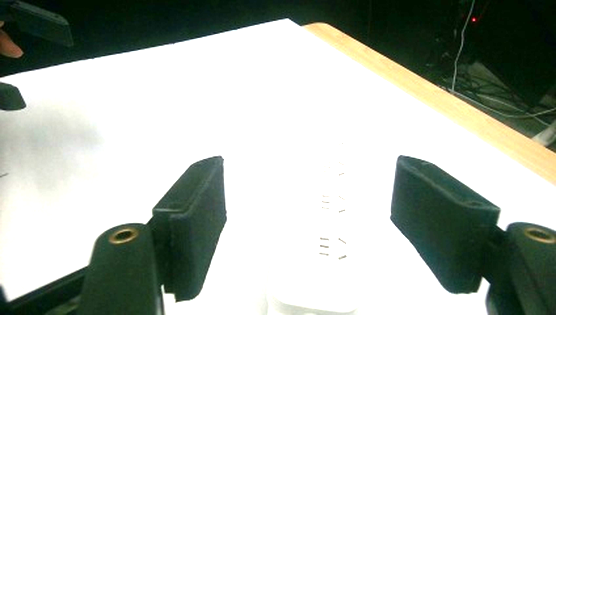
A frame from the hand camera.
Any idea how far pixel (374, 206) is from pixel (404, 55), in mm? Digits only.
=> 1911
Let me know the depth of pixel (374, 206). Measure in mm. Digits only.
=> 291
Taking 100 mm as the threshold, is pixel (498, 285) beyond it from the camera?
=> No.
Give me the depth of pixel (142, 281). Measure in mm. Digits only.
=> 52
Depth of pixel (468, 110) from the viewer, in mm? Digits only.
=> 436
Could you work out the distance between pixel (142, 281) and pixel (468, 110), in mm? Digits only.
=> 509
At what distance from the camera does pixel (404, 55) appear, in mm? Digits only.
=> 1892
